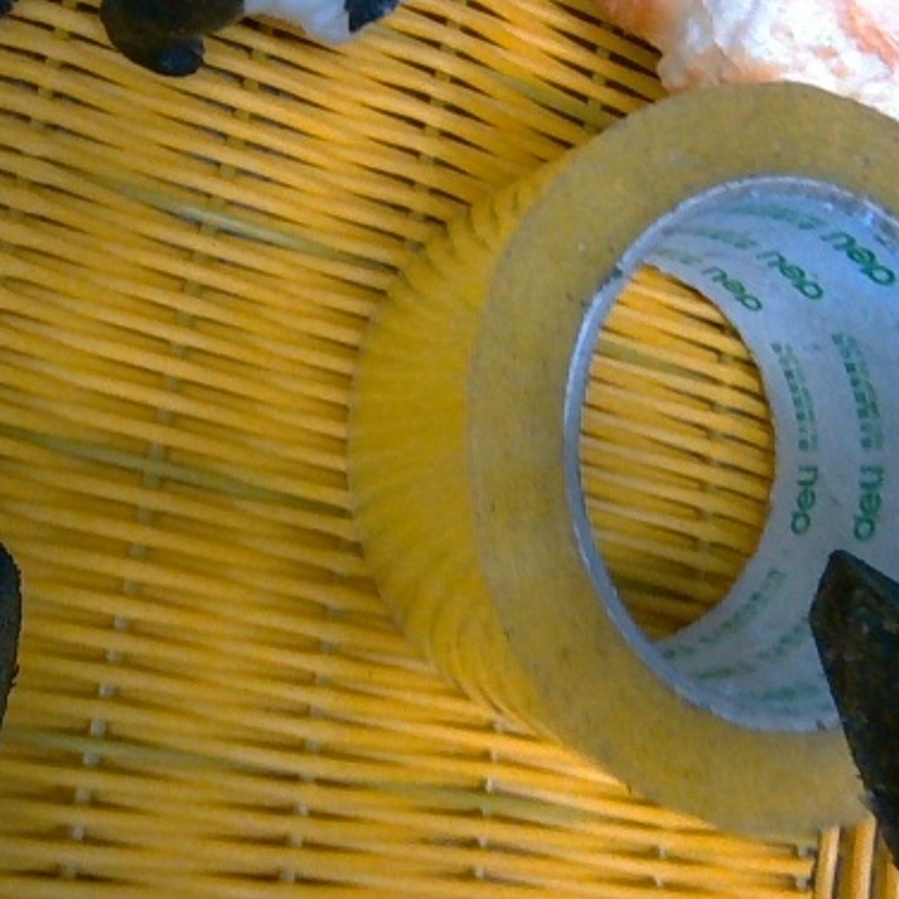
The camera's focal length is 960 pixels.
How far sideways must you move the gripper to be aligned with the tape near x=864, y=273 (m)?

0.080 m to the right

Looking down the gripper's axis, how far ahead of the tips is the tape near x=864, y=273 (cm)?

6.7 cm

